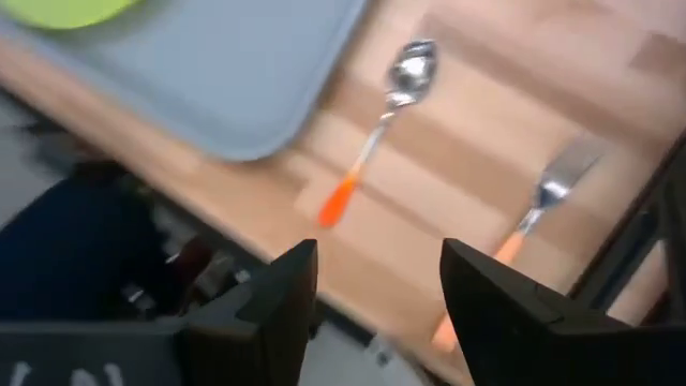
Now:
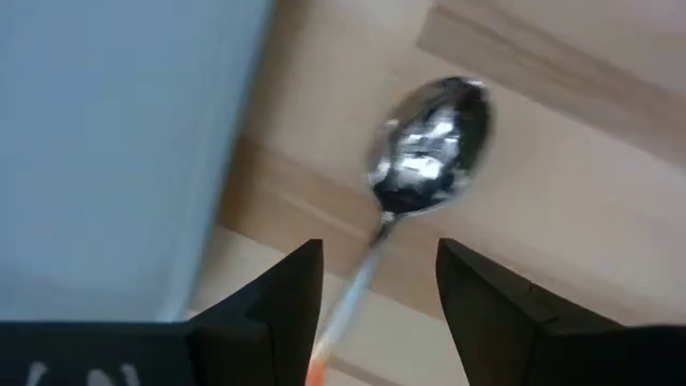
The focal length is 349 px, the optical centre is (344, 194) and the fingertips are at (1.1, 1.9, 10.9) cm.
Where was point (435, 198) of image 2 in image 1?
[413, 100]
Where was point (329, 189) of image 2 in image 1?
[369, 95]
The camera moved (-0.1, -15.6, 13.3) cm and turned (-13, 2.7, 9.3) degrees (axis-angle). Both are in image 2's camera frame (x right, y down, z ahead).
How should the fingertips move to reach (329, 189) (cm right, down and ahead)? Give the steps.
Same point in image 1: (369, 95)
Lens distortion: small
Corrected for the turn = (369, 95) rotated by (13, -2.7, -9.3) degrees = (329, 1)
Disparity in y = 1 − 189 = -188 px
Pixels from centre = 1 − 194 = -193 px
Depth = (focal length × move down − pixels from centre × move ahead) ÷ disparity = (349 × (-15.6) − (-193) × 13.3) ÷ (-188) = (-5444.4 − (-2566.9)) ÷ (-188) = -2877.5 ÷ (-188) = 15.3 cm
Right of the camera = (x − centre x) × depth ÷ focal length = (329 − 344) × 15.3 ÷ 349 = -0.7 cm
Down from the camera = (y − centre y) × depth ÷ focal length = (189 − 194) × 15.3 ÷ 349 = -0.2 cm
From the fingertips = (right, down, depth) − fingertips = (-0.7, -0.2, 15.3) − (1.1, 1.9, 10.9) = (-1.8, -2.1, 4.4) cm
If I closed now, would that point be between the fingertips? no
